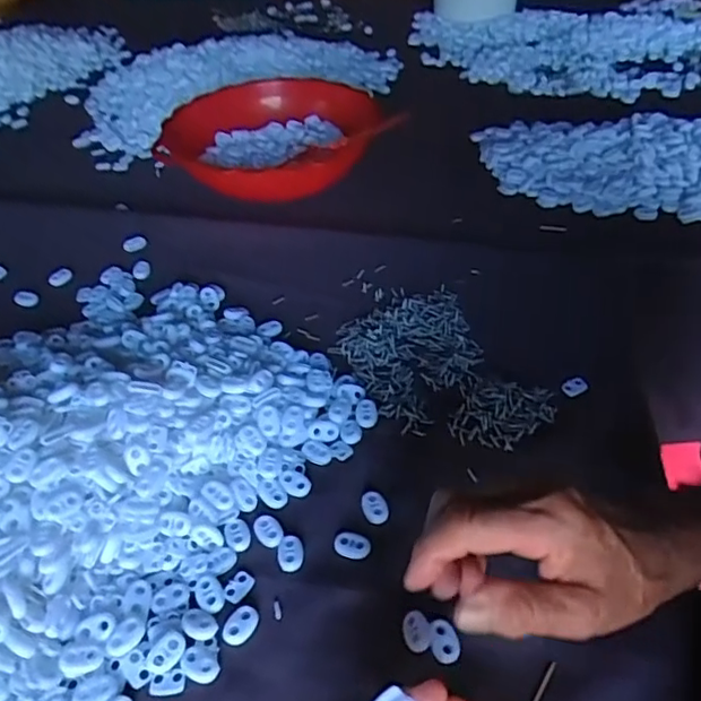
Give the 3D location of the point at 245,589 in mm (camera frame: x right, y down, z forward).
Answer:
(-62, 141, 386)

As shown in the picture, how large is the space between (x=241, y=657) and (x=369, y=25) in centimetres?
107.4

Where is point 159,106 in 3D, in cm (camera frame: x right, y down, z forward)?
(-25.4, -32.5, 87.3)

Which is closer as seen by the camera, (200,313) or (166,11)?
(200,313)

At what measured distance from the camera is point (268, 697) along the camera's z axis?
0.341 metres

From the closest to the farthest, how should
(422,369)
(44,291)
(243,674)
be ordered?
(243,674) → (422,369) → (44,291)

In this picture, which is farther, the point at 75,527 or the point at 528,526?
the point at 75,527

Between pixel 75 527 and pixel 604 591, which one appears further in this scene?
pixel 75 527

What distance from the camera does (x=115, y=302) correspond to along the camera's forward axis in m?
0.582

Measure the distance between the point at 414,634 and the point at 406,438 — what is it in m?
0.142

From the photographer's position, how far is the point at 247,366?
1.618 ft

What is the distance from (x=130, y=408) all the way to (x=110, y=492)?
56 millimetres

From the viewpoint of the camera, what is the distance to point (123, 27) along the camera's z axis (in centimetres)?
119.1

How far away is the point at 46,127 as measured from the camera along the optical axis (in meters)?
0.926

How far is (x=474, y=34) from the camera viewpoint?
1062mm

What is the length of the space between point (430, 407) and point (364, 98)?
1.454 ft

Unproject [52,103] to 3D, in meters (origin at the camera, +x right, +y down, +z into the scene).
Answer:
(-0.449, -0.373, 0.987)

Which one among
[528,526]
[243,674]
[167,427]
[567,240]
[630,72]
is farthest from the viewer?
[630,72]

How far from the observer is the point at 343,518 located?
41.4cm

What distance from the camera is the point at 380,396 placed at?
1.616 feet

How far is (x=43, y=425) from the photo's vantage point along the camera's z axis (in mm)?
418

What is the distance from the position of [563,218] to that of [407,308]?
245 millimetres

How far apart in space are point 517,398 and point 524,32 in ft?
2.613
